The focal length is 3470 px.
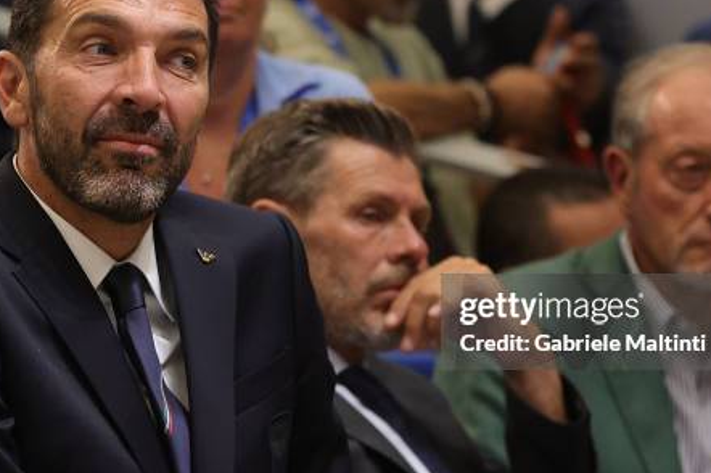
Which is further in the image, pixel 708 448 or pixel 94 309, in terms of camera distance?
pixel 708 448

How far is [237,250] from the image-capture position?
11.7ft

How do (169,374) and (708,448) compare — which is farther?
(708,448)

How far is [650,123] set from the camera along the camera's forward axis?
5.21m

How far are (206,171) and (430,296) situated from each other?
1185 mm

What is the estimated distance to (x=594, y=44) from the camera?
7674 mm

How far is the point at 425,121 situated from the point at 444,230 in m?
0.55

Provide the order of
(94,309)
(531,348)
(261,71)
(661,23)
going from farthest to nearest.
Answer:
(661,23) → (261,71) → (531,348) → (94,309)

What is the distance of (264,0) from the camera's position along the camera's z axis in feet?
18.4

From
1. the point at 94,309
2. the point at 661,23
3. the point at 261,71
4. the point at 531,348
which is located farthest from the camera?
the point at 661,23

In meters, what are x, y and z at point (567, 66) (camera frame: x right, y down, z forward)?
(0.46, -0.37, 7.59)

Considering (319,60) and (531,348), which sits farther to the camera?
(319,60)

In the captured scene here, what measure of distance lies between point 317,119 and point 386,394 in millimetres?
424

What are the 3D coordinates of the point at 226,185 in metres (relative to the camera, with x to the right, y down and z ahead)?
(-0.18, -0.07, 4.69)

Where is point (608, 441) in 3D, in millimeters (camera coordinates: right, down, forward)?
(328, 265, 4487)

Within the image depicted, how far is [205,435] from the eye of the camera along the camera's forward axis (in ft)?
10.7

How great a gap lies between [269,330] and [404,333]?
2.53 ft

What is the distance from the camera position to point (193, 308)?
3383 millimetres

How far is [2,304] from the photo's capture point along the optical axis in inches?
123

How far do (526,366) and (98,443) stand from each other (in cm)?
120

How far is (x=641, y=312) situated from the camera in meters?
4.06

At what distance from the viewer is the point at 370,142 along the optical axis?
15.3ft

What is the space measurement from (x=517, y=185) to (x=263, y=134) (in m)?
1.83
